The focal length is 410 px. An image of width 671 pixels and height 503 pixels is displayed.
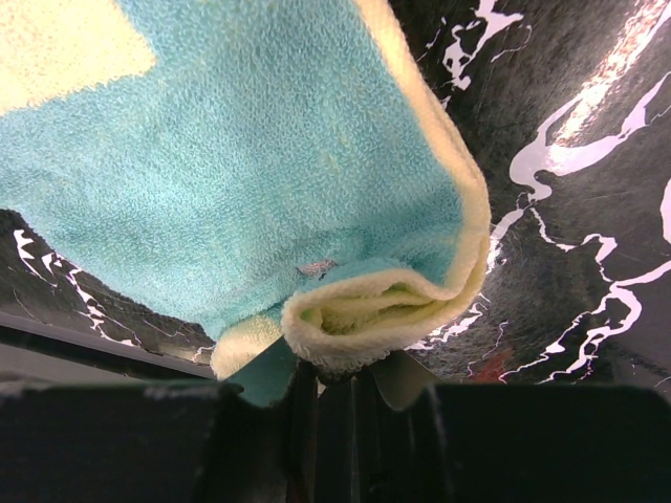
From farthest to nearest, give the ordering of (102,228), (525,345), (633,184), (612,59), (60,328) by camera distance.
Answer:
(60,328), (525,345), (102,228), (633,184), (612,59)

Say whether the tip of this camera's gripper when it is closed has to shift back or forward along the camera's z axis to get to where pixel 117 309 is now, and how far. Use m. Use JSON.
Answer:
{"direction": "forward", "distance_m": 0.058}

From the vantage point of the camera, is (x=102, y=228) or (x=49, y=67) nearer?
(x=49, y=67)

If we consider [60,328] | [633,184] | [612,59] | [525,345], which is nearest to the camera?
[612,59]

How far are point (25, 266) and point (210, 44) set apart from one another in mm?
162

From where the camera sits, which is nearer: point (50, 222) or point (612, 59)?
point (612, 59)

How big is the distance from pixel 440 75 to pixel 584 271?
0.273 ft

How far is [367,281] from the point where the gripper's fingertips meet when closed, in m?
0.045

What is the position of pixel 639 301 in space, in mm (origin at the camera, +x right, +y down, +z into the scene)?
(103, 16, 140)

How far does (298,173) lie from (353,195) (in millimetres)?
17

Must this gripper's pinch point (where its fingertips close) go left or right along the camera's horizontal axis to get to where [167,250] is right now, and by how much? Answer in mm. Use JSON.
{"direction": "left", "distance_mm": 56}

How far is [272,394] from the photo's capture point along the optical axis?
0.069 m

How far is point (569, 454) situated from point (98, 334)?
256 millimetres

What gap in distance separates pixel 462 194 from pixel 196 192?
3.03 inches

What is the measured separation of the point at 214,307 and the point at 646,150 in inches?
5.68

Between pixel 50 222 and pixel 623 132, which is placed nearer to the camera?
pixel 623 132

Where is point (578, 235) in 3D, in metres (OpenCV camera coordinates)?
(0.072, -0.006, 0.124)

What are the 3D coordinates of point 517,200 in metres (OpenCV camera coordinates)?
(0.051, -0.016, 0.119)

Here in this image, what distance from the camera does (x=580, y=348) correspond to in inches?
6.48

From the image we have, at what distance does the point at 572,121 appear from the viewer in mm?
99

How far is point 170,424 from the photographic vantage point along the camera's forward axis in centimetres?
3.2

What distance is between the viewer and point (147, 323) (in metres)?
0.212

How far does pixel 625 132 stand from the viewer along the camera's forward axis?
3.90 inches

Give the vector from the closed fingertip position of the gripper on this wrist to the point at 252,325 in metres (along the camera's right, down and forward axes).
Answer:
(-0.032, 0.008, 0.011)

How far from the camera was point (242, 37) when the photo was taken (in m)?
0.094

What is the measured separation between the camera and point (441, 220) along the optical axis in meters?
0.116

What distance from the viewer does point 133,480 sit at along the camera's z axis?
0.029 m
